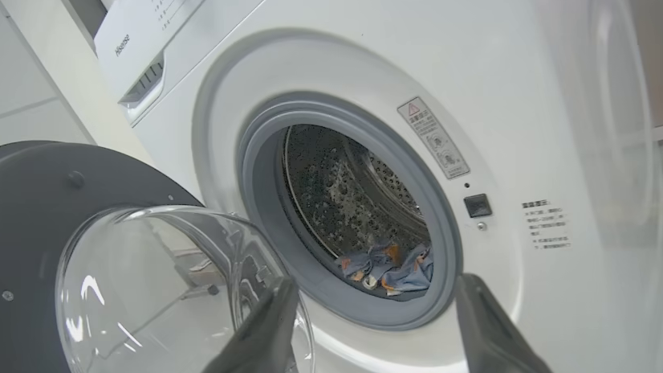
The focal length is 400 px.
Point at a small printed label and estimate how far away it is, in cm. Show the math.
Position in the image: (546, 220)
Edges: (527, 227), (567, 221)
Size in the image = sqrt((567 - 527)**2 + (227 - 221)**2) = 40 px
Actual size ~ 3.2 cm
Distance = focal length * actual size / size in the image = 400 * 3.2 / 40 = 32.0 cm
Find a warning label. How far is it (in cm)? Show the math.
Position in the image: (414, 112)
Edges: (408, 102), (460, 174)
Size in the image = sqrt((460 - 408)**2 + (174 - 102)**2) = 89 px
Actual size ~ 8.2 cm
Distance = focal length * actual size / size in the image = 400 * 8.2 / 89 = 36.9 cm
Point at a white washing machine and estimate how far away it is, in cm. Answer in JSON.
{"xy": [378, 92], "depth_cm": 36.7}
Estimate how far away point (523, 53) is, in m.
0.272
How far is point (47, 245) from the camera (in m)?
0.304
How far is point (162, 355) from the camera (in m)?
0.348
